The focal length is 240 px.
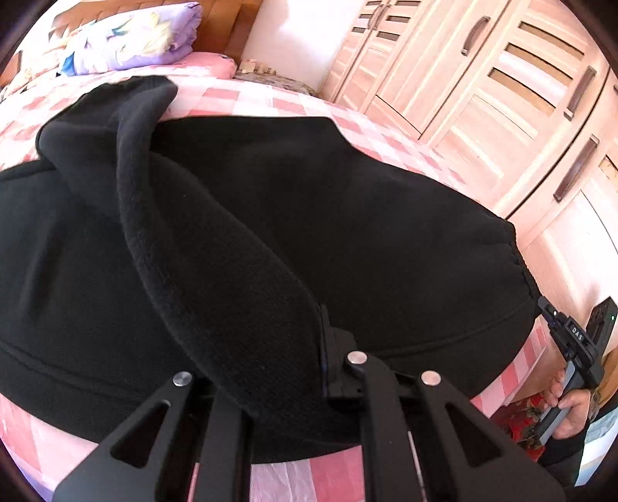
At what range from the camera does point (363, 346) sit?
0.141m

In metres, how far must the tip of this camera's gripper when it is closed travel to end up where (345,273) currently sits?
0.051

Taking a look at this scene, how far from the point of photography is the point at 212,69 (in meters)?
0.746

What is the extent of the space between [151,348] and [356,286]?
13.7 centimetres

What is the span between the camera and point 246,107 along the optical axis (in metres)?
0.284

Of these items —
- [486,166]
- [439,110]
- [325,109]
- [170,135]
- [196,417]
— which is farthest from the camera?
[439,110]

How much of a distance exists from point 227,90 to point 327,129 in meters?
0.210

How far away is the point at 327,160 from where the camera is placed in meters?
0.225

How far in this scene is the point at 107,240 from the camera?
0.382ft

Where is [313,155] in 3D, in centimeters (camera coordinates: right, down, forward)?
(0.5, -9.6, 21.8)

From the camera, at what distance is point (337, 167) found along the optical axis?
0.227 metres

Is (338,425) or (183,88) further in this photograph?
(183,88)

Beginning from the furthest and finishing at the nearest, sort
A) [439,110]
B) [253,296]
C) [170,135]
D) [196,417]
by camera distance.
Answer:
[439,110] → [170,135] → [253,296] → [196,417]

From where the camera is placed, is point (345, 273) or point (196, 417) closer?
point (196, 417)

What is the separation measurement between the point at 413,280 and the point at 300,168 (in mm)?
138

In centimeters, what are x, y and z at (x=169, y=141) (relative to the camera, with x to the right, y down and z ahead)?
(-11.7, -9.5, 16.0)

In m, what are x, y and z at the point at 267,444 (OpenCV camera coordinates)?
(-0.020, 0.095, 0.090)

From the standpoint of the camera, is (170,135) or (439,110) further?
(439,110)

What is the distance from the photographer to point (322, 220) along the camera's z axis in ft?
0.615

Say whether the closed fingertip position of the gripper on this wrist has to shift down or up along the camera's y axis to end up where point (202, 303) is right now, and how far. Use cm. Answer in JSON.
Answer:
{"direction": "up", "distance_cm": 1.9}

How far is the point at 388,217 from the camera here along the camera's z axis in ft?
0.706

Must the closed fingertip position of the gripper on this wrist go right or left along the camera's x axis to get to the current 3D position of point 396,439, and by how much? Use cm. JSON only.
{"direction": "right", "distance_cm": 2.2}

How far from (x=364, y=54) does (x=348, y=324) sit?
1.366 metres

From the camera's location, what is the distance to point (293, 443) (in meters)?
0.093

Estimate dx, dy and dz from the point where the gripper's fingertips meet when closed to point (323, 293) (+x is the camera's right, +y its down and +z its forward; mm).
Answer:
(10, -10, 23)

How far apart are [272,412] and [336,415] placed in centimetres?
2.1

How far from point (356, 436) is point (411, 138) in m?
0.628
